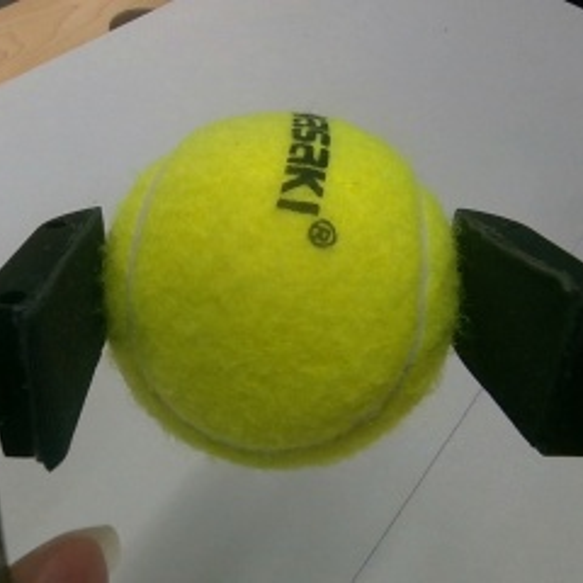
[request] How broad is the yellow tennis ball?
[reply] 66 mm
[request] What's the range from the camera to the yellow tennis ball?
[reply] 86 mm
